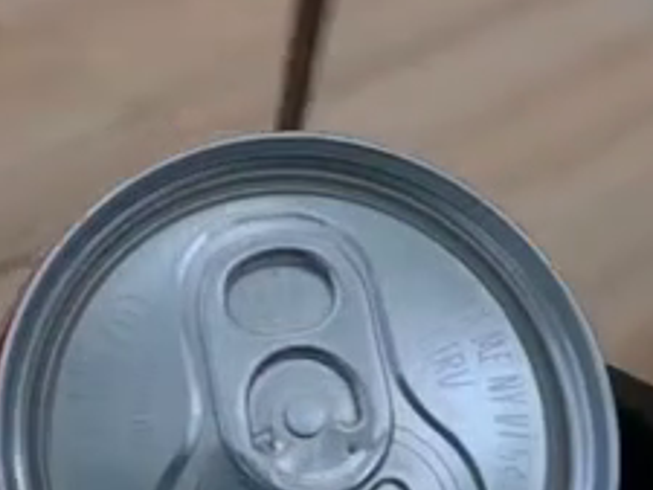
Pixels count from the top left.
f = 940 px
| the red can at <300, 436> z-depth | 80 mm |
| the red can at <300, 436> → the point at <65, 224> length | 218 mm |
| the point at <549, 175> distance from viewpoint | 313 mm |
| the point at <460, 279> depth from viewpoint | 89 mm |
